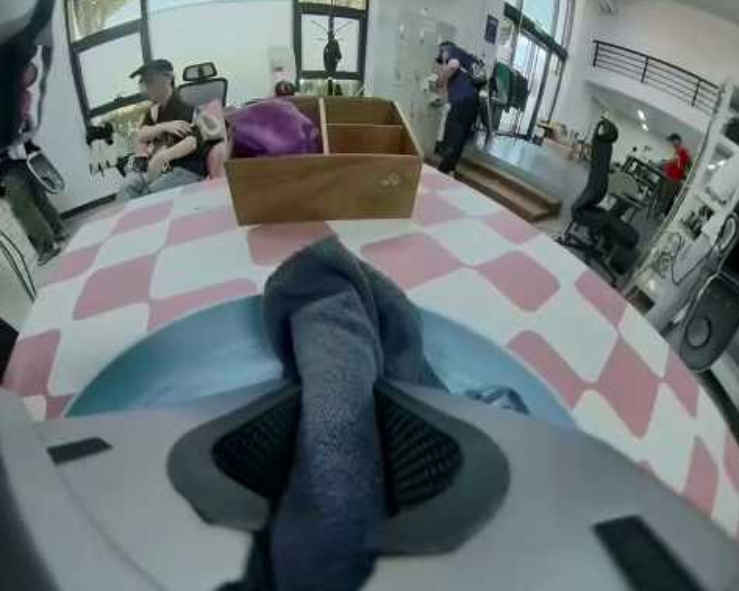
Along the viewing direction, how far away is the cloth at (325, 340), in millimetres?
About 87 mm
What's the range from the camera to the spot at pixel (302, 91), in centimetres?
About 224.6 cm
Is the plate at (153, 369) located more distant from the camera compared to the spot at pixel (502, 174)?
No
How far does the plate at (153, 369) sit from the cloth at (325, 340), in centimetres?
About 9.8 cm
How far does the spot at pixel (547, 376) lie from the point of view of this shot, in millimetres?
About 145 mm
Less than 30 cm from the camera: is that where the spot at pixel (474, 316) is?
Yes
